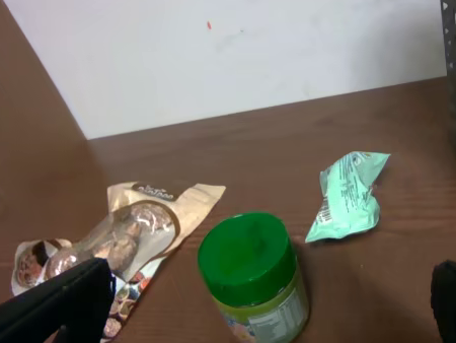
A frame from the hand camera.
Question: Distance from the end of the fingers to the green-lidded jar at [249, 268], please.
Answer: Something like 122 mm.

Question: Please tell me the depth of the mint packet at [348, 214] as seen from the camera.
Answer: 292 mm, roughly.

Question: Checking alignment with the mint packet at [348, 214]: does the arm go left or right?
Answer: Looks like right.

